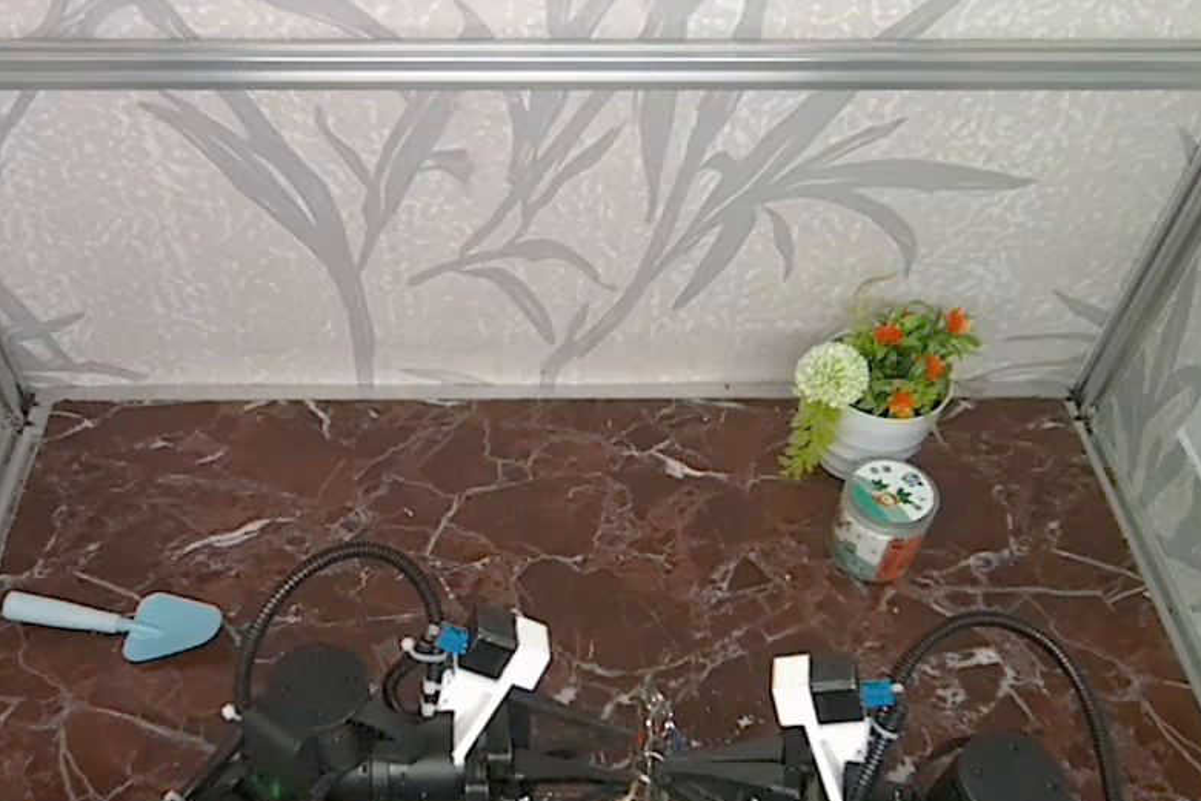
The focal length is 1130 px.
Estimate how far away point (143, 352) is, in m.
1.247
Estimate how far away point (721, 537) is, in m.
1.121
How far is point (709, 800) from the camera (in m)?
0.707
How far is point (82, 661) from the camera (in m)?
1.028
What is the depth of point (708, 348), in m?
1.247
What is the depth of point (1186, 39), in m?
0.978
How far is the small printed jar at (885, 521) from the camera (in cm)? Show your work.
Edges: (871, 584), (899, 458)
Actual span ≈ 12.1 cm
Span in the image = sqrt((899 - 871)^2 + (584 - 458)^2) = 129 px
Distance from the camera = focal length * actual span / span in the image = 1130 * 12.1 / 129 = 106.0 cm
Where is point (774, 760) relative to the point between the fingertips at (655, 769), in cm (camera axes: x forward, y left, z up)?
-2.2, -6.9, 1.1
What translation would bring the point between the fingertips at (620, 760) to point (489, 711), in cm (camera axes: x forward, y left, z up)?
-5.1, 8.1, 4.0
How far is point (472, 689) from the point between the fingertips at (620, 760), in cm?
11.4
